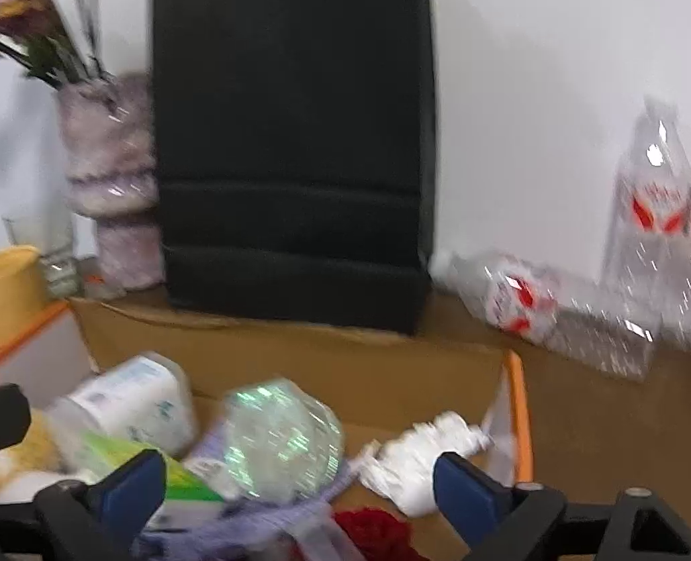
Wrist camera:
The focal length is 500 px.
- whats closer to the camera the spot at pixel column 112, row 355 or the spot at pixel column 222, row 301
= spot at pixel column 112, row 355
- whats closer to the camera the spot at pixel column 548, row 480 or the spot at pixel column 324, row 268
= spot at pixel column 548, row 480
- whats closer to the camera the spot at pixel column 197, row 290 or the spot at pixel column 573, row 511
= spot at pixel column 573, row 511
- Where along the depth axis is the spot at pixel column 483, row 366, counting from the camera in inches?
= 11.3
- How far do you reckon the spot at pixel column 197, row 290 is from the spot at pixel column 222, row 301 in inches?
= 1.2
